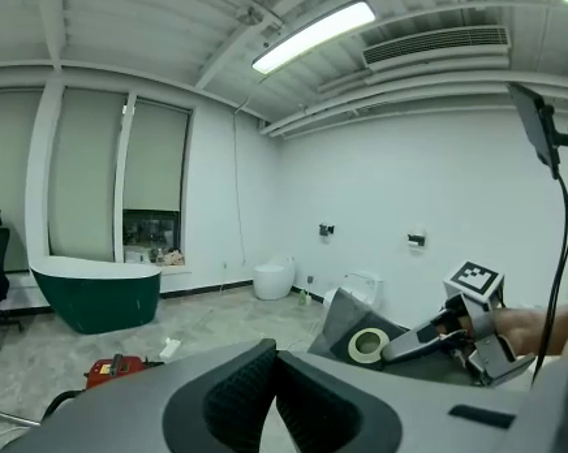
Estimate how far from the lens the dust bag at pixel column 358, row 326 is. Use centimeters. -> 26.9 centimeters
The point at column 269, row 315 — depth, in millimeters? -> 2115 millimeters
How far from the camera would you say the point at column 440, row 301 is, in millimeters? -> 1642 millimeters
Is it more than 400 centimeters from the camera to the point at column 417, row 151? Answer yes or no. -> No
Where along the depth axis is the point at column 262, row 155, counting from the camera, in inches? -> 126.1 inches
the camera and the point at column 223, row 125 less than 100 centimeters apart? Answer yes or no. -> No
